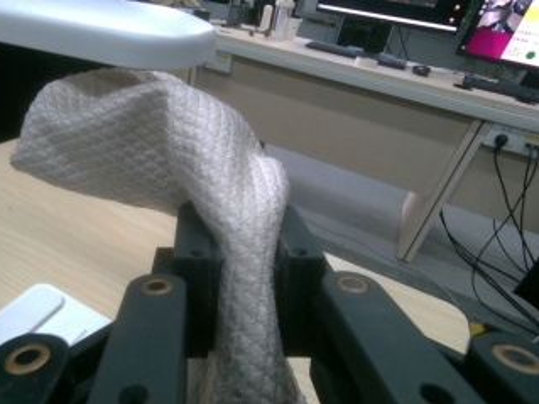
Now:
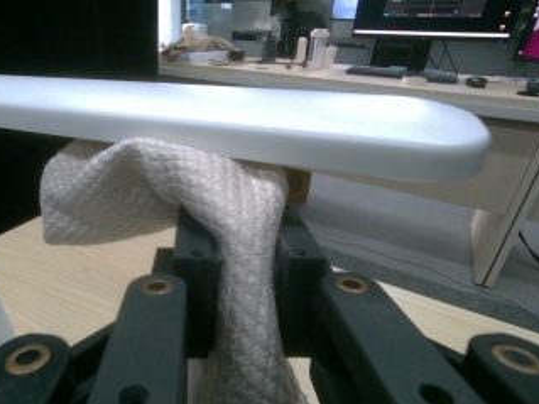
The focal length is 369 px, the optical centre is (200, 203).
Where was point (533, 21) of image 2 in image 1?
[478, 18]
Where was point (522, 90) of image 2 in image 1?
[459, 83]
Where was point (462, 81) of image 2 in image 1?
[409, 68]
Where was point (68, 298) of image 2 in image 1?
out of view
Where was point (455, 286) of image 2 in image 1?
[379, 259]
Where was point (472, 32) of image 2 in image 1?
[425, 22]
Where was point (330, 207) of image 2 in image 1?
hidden
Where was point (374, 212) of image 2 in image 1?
[319, 187]
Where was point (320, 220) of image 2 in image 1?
hidden
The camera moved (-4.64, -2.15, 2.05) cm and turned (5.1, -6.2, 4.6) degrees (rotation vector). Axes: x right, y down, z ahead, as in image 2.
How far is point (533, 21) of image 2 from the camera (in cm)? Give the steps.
Match in image 1: (478, 18)
Lens distortion: small
With the camera's turn undone = (478, 18) rotated by (-5.1, 6.2, -4.6) degrees = (516, 19)
Disparity in x = 516 - 533 = -17 px
Pixels from centre = 516 - 200 = 316 px
Depth = (focal length · move right - pixels from centre · move ahead) / disparity = (369 · (-4.64) - 316 · 2.05) / (-17) = (-1712.16 - 647.8) / (-17) = -2359.96 / (-17) = 138.8 cm
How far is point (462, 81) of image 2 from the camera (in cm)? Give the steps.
Match in image 1: (409, 68)
Lens distortion: small
With the camera's turn undone = (409, 68) rotated by (-5.1, 6.2, -4.6) degrees = (447, 78)
Disparity in x = 447 - 462 = -15 px
Pixels from centre = 447 - 200 = 247 px
Depth = (focal length · move right - pixels from centre · move ahead) / disparity = (369 · (-4.64) - 247 · 2.05) / (-15) = (-1712.16 - 506.35) / (-15) = -2218.51 / (-15) = 147.9 cm
